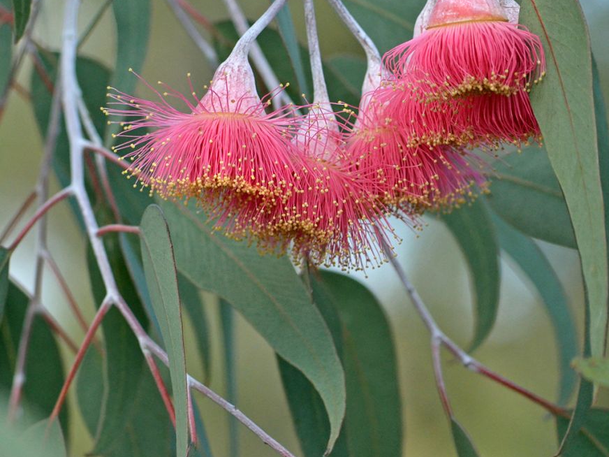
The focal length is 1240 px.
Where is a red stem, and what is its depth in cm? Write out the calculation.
Position in the image: (79, 358)
Edges: (47, 430), (107, 298)
Span in pixels = √((107 − 47)² + (430 − 298)²) = 145 px
Actual span ≈ 3.3 cm
Depth = focal length × actual span / span in pixels = 1240 × 3.3 / 145 = 28.2 cm
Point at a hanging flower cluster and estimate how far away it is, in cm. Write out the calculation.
Position in the image: (337, 156)
Edges: (141, 184), (541, 73)
Span in pixels = √((541 − 141)² + (184 − 73)²) = 415 px
Actual span ≈ 8.6 cm
Depth = focal length × actual span / span in pixels = 1240 × 8.6 / 415 = 25.7 cm
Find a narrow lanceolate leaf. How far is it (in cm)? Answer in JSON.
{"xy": [573, 133], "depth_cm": 21.7}
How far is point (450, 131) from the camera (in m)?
0.25
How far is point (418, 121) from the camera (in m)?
0.25
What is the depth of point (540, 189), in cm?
33.9
